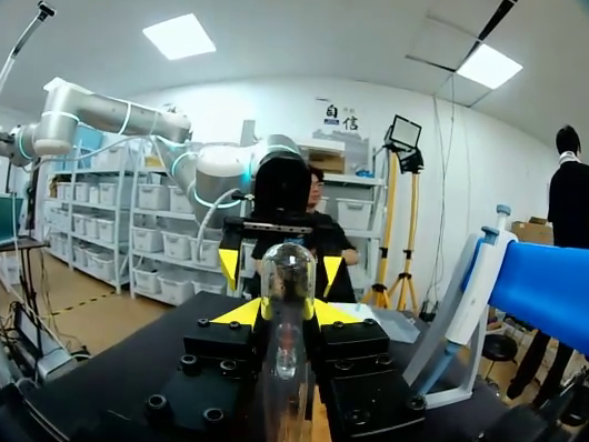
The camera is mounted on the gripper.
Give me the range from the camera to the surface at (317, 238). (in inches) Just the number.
11.1
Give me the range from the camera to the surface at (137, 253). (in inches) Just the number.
76.9
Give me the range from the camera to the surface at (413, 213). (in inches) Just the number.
71.1
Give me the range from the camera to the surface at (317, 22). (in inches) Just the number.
56.6
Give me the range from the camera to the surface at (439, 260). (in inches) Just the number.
87.1
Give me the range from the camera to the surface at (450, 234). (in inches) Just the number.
86.9
